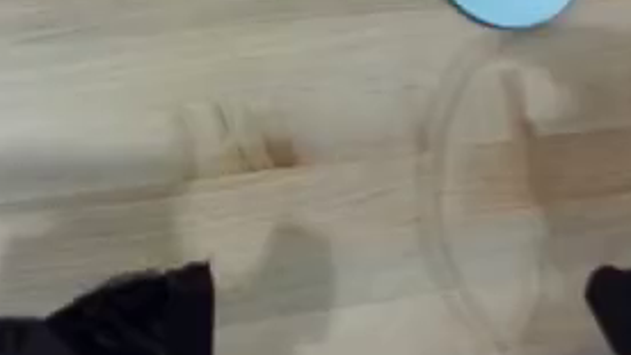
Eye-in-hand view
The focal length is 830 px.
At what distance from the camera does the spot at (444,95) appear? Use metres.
0.561 metres.

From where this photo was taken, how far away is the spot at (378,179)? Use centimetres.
54.1 centimetres.

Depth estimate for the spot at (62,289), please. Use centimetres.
47.3 centimetres.

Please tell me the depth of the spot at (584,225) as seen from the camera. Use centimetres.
58.6 centimetres.

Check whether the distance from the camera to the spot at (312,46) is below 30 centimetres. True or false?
False.

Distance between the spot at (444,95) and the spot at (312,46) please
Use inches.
3.7 inches.

